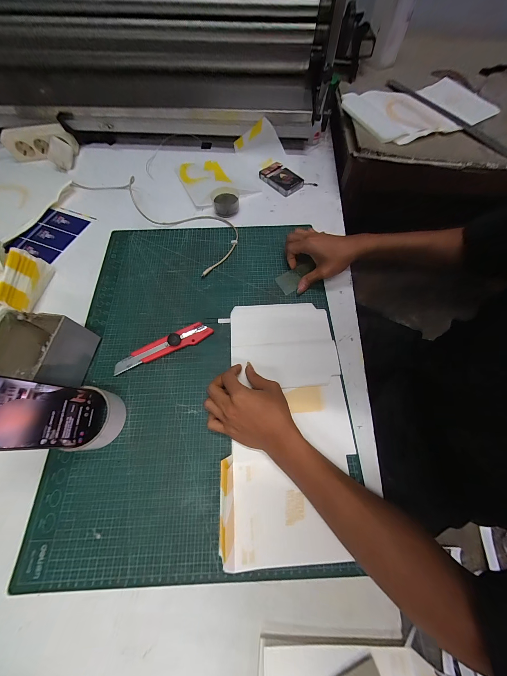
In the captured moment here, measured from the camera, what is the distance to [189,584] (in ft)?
0.909

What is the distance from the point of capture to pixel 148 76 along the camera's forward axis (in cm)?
62.6

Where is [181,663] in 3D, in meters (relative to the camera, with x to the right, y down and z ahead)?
(-0.079, 0.355, 0.252)

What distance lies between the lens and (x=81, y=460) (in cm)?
33.1

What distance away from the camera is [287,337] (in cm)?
40.2

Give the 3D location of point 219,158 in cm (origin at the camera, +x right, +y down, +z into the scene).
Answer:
(-9.4, -50.1, 64.3)

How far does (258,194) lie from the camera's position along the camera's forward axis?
1.862 ft

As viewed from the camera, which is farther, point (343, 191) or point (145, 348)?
point (343, 191)

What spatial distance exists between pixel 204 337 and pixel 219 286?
11.5 centimetres

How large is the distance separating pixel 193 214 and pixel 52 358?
41.1cm

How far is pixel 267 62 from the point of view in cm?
59.2

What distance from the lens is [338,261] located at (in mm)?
404

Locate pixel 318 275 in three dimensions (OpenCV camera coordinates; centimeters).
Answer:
(12.0, -11.5, 42.2)

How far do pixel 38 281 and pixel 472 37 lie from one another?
1.392 m

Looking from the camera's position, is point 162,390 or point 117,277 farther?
point 117,277

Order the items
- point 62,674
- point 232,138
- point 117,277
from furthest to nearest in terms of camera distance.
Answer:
point 232,138
point 117,277
point 62,674

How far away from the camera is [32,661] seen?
10.00 inches

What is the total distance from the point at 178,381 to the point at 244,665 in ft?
1.098

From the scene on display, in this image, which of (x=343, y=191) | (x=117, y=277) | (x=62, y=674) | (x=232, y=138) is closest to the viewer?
(x=62, y=674)

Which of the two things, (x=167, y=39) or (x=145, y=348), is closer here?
(x=145, y=348)

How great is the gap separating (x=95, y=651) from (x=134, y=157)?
0.940 metres

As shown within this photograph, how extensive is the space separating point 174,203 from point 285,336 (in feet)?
1.463

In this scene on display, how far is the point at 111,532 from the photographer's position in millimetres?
297
